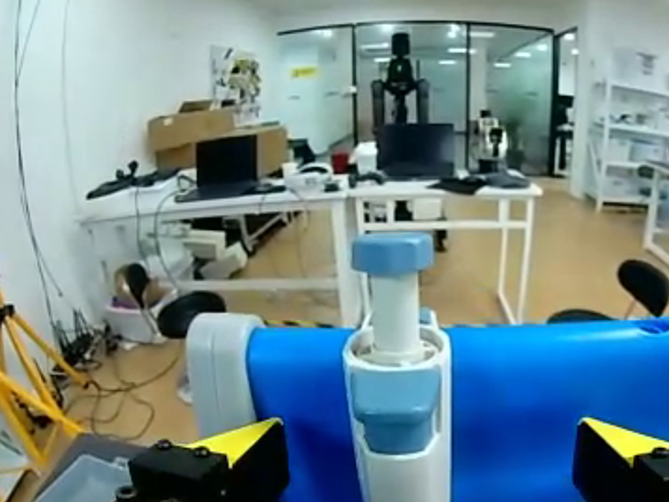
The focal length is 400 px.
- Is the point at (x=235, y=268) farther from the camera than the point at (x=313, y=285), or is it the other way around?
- the point at (x=235, y=268)
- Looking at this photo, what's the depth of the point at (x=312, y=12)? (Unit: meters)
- about 5.06 m
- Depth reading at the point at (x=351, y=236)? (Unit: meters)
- about 1.88 m
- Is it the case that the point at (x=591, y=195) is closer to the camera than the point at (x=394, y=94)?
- no
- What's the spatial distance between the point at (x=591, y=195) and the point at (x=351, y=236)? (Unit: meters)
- about 3.46 m
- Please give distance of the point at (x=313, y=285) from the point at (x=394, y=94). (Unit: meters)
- about 1.54 m
